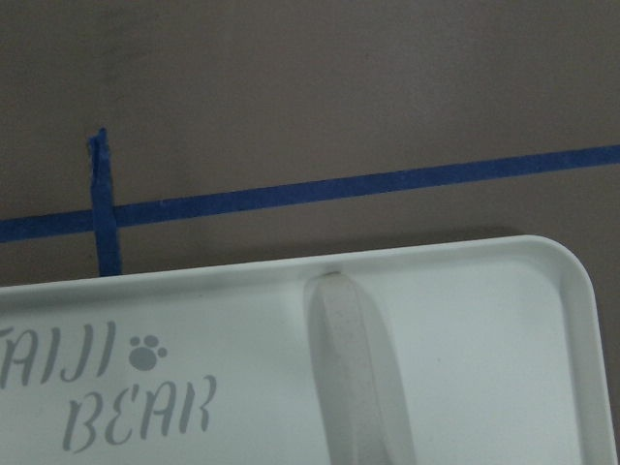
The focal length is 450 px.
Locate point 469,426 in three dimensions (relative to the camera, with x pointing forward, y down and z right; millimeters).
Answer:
(219, 93, 77)

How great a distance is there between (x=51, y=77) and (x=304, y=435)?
8.01 inches

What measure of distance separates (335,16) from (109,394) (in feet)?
0.691

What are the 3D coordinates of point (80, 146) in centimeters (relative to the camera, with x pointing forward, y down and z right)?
(20.8, -4.1, -10.6)

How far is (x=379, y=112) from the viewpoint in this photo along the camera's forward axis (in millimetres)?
228

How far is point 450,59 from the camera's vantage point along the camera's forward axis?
0.774 feet

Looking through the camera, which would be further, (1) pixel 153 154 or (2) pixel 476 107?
(2) pixel 476 107

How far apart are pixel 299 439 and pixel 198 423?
4.7 centimetres

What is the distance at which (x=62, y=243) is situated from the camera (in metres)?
0.204

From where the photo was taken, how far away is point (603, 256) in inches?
9.37

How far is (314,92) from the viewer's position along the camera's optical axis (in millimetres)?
225

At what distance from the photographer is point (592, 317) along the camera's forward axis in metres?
0.223

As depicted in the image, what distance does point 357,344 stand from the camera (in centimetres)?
21.5

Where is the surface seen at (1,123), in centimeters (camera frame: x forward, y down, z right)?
(20.4, -5.1, -14.1)

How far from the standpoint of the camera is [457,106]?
0.234m

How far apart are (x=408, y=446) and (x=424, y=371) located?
0.117ft

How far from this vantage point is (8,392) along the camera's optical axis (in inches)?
7.61

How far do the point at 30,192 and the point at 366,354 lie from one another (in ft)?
0.564

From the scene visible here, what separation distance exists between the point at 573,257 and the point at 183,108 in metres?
0.203

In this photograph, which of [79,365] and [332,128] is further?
[332,128]
